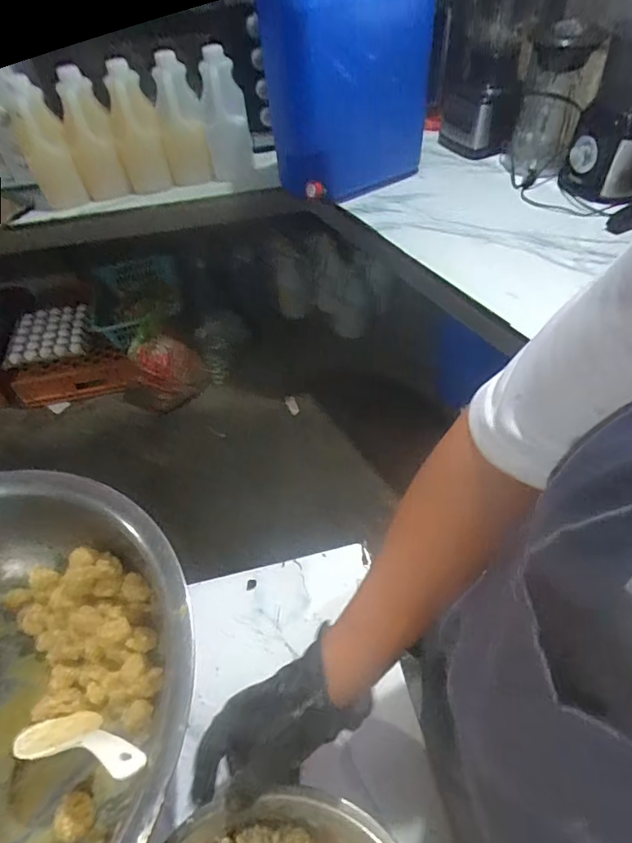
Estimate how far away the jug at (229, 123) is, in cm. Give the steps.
Edge pixels: (210, 44), (236, 186)
Real size ≈ 32.6 cm
Apparent size = √((236 − 210)² + (186 − 44)²) = 144 px
Focal length ≈ 470 px
Distance from the camera = focal length × real size / apparent size = 470 × 32.6 / 144 = 106.4 cm
